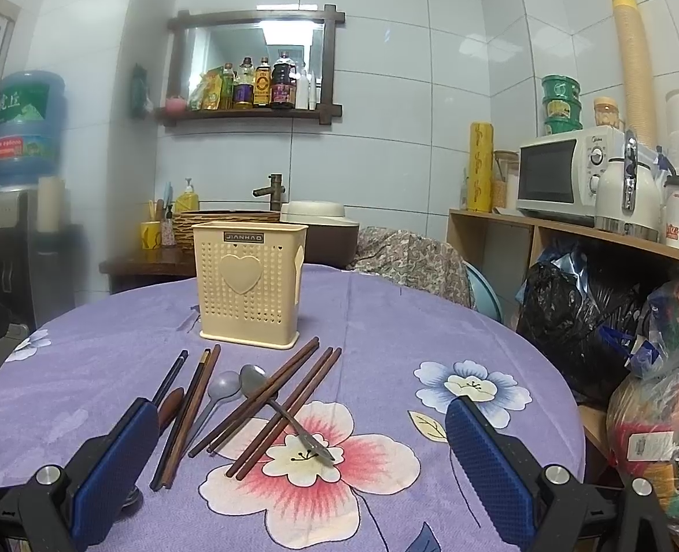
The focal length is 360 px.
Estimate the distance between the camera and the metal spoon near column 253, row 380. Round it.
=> 34 centimeters.
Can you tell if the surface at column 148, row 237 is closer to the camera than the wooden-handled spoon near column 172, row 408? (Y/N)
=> N.
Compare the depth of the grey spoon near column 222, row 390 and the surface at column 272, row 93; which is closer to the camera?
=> The grey spoon near column 222, row 390.
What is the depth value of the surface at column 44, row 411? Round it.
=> 23 centimeters.
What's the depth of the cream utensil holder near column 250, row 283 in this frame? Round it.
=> 43 centimeters.
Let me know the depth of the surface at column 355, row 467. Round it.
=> 24 centimeters.
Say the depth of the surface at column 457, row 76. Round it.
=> 138 centimeters.
